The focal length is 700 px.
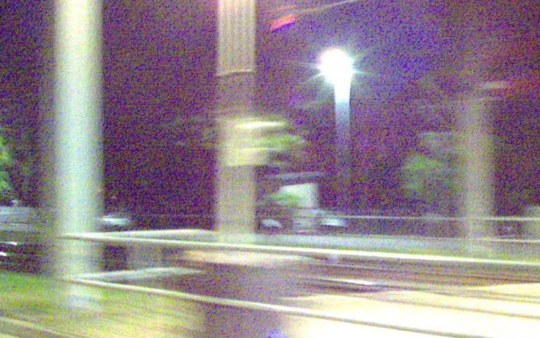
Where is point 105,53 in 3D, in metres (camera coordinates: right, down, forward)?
(-9.32, -6.34, 40.02)

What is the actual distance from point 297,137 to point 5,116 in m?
24.0

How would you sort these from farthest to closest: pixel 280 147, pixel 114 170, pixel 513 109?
pixel 114 170 → pixel 280 147 → pixel 513 109

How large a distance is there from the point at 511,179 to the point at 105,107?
79.1ft

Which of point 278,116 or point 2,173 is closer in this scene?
point 278,116

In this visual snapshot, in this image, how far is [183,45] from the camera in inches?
1216

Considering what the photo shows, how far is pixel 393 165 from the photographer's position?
34.6 meters

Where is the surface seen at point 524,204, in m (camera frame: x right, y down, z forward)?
(9.29, 1.27, 25.01)

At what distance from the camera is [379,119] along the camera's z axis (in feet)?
146

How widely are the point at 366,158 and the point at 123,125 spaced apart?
16.4 metres

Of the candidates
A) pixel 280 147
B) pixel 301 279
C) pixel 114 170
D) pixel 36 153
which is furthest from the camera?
pixel 36 153

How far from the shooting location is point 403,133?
41.7 m

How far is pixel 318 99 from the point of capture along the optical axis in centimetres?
2861

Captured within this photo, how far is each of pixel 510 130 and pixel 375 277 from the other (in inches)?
441

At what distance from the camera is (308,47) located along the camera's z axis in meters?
30.6

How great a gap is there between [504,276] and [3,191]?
40572mm

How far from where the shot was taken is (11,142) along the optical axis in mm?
46595

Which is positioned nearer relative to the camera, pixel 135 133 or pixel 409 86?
pixel 135 133

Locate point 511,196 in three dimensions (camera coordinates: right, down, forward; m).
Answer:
(7.65, 0.86, 21.68)

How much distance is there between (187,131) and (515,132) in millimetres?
13862

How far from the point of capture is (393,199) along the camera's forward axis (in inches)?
1344

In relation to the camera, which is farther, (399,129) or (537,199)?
(399,129)

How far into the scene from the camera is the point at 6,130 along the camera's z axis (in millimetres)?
46292
